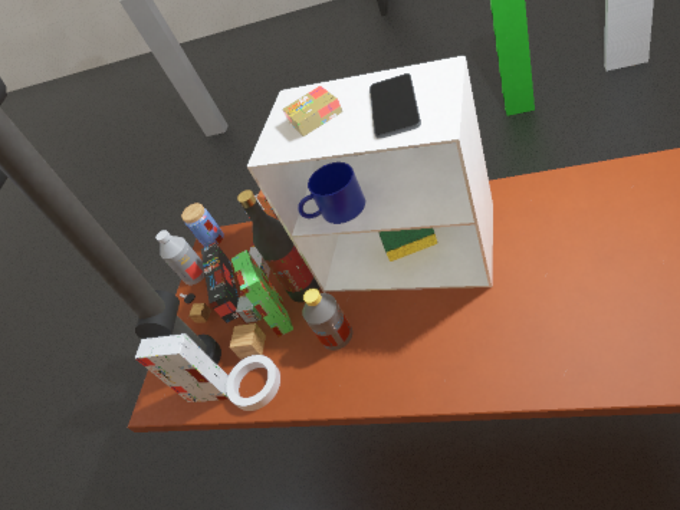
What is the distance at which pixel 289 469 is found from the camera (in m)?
1.641

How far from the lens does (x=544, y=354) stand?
92.1 centimetres

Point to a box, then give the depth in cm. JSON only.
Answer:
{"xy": [312, 111], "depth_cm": 88.3}

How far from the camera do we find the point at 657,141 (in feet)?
6.406

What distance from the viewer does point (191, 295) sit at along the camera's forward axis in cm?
129.9

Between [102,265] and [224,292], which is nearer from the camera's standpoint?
[102,265]

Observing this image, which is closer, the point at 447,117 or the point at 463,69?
the point at 447,117

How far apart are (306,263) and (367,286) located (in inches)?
5.55

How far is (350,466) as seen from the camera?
1585mm

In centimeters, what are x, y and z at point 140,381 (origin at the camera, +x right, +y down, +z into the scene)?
(-76.9, 48.4, 205.6)

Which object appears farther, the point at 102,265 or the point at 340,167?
the point at 340,167

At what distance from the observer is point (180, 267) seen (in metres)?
1.275

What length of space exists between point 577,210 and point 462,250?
24.7cm

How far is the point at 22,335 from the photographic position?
247.0cm

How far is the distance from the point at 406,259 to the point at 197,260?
0.520 m

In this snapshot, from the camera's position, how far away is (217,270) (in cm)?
120.7

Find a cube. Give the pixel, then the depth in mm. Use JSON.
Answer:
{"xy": [247, 341], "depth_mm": 1088}

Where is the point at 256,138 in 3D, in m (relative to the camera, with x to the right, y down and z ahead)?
(-0.462, -0.646, 2.880)

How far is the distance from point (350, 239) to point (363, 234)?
3.2cm
